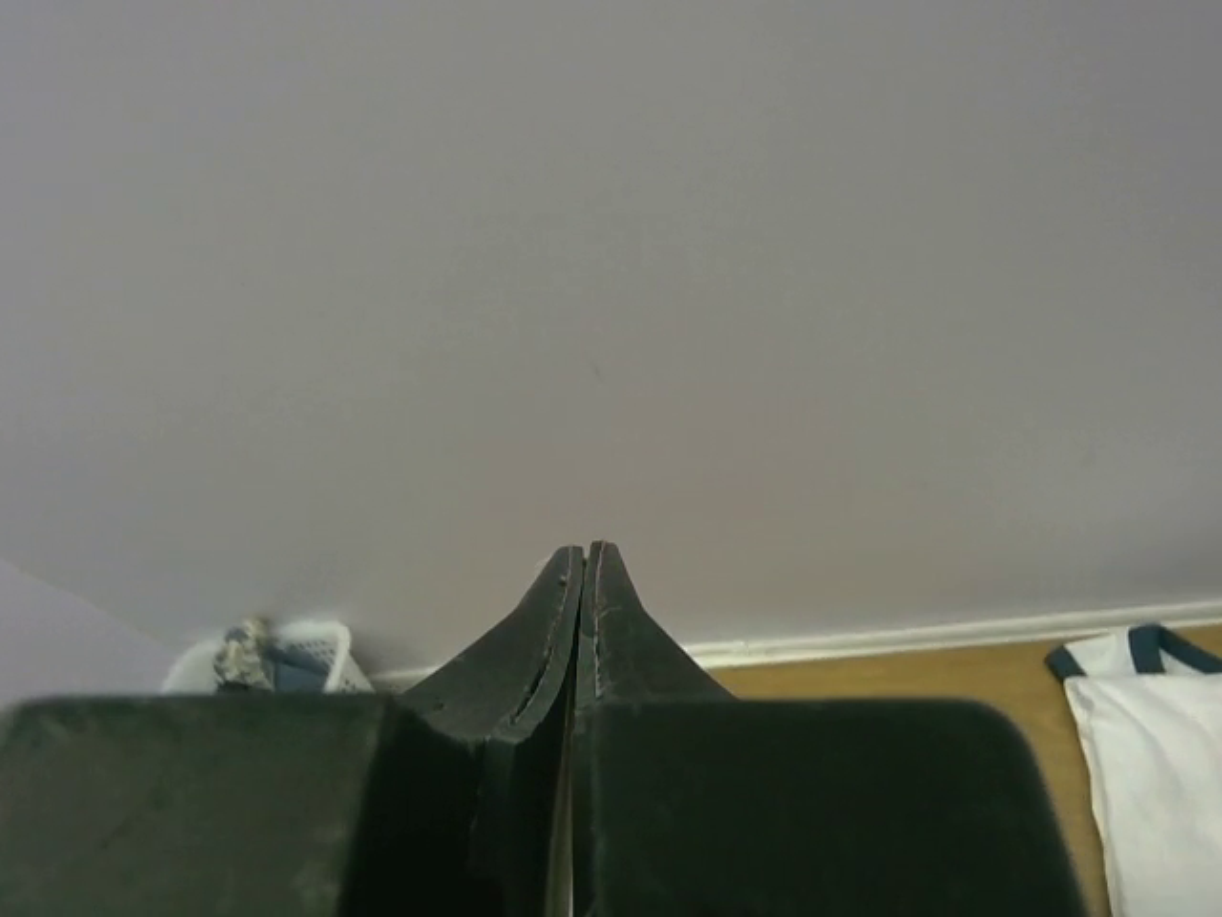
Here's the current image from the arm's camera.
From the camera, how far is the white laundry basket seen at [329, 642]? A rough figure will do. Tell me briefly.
Close to 76 centimetres.

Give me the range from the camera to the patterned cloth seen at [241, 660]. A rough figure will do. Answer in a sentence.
It's about 77 centimetres away.

